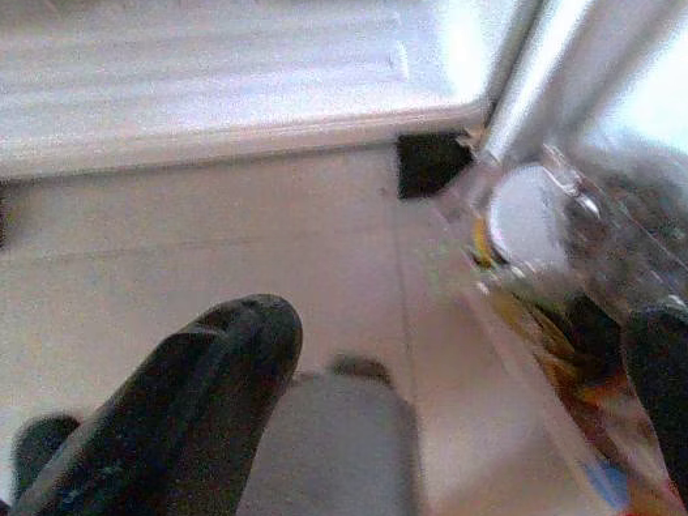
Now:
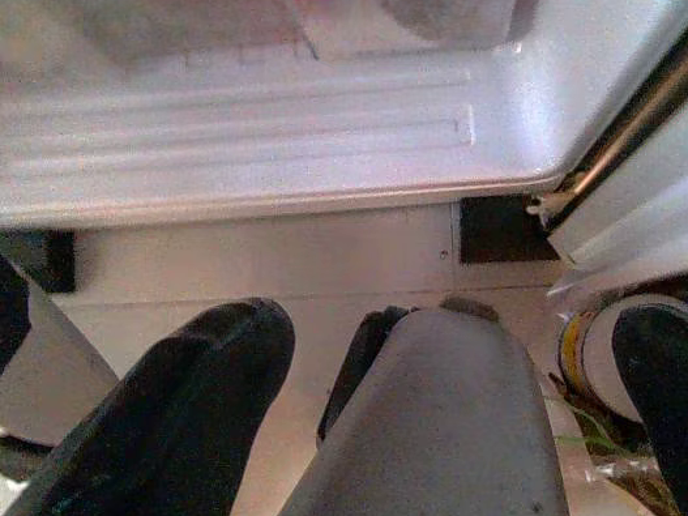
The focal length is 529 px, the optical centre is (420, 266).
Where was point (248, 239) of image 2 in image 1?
[190, 186]
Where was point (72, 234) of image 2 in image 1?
[2, 187]
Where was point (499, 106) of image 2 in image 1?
[427, 42]
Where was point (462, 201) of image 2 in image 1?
[399, 140]
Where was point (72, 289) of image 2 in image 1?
[2, 245]
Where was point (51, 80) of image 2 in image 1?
out of view
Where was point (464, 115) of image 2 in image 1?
[395, 51]
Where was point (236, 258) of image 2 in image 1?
[179, 204]
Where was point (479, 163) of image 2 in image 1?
[412, 94]
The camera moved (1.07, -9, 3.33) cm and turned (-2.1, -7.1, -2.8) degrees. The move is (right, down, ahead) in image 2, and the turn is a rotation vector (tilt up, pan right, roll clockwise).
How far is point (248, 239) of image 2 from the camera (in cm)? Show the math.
In image 1: (190, 186)
Lens distortion: small
Corrected for the turn = (190, 186) rotated by (2.1, 7.1, 2.8) degrees = (268, 161)
Parallax in y = 161 - 239 = -78 px
Pixels from centre = 161 - 266 = -105 px
Depth = (focal length * move down - pixels from centre * move ahead) / parallax = (529 * (-9) - (-105) * 3.33) / (-78) = (-4761 - (-349.65)) / (-78) = -4411.35 / (-78) = 56.6 cm
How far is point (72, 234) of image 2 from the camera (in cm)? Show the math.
In image 1: (2, 187)
Lens distortion: small
Corrected for the turn = (2, 187) rotated by (2.1, 7.1, 2.8) degrees = (102, 157)
Parallax in y = 157 - 234 = -77 px
Pixels from centre = 157 - 266 = -109 px
Depth = (focal length * move down - pixels from centre * move ahead) / parallax = (529 * (-9) - (-109) * 3.33) / (-77) = (-4761 - (-362.97)) / (-77) = -4398.03 / (-77) = 57.1 cm
